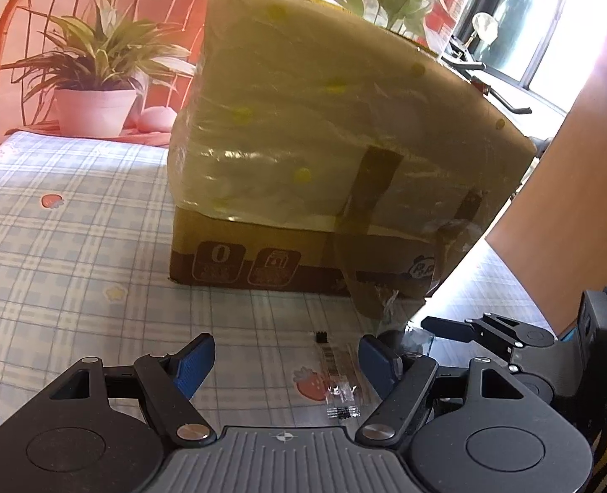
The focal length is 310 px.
**What's the distance from my viewpoint to the checked tablecloth at <61, 234>, in mm? Format: JSON**
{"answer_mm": 222}

**Compute the depth of the potted plant at <94, 87> in camera coordinates. [mm] Format: JSON**
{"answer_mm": 353}

**Compute the depth of the point at <121, 305> in camera coordinates. [mm] Format: JSON**
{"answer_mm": 203}

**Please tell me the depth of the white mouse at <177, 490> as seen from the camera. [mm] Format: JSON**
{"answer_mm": null}

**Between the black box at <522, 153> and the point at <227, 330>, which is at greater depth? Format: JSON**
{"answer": null}

